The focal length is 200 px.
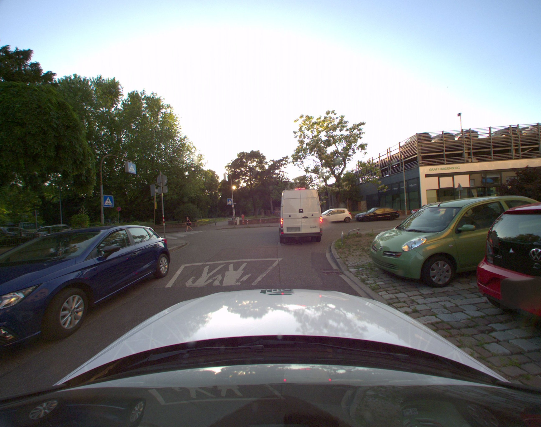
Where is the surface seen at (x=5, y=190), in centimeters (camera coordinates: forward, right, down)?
(748, -993, -78)

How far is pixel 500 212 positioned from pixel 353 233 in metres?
9.18

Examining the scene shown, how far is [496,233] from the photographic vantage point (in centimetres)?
255

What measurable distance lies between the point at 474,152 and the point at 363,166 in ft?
57.6

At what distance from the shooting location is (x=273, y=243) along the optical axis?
10072 millimetres

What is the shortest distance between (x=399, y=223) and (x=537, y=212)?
3045 mm

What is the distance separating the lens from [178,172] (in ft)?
93.5

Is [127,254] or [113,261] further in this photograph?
[127,254]

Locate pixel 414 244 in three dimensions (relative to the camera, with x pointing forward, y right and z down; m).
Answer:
(3.91, 2.70, 0.61)

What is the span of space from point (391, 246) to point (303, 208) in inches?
202

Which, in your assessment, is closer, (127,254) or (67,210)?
(127,254)

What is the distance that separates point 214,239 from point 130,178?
25.3m

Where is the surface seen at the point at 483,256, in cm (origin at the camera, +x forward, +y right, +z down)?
(274, 284, 58)

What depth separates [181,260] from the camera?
23.8 ft

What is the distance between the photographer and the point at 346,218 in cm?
2154

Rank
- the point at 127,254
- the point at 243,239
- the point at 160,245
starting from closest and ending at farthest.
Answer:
the point at 127,254 → the point at 160,245 → the point at 243,239

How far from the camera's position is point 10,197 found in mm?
7815

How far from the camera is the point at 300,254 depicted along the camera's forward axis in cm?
741

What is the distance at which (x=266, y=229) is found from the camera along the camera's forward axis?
710 inches

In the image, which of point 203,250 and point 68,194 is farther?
point 68,194

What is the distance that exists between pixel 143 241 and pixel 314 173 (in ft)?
70.7

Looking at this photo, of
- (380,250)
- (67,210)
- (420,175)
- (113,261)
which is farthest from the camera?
(67,210)

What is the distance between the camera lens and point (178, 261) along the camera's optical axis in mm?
7228
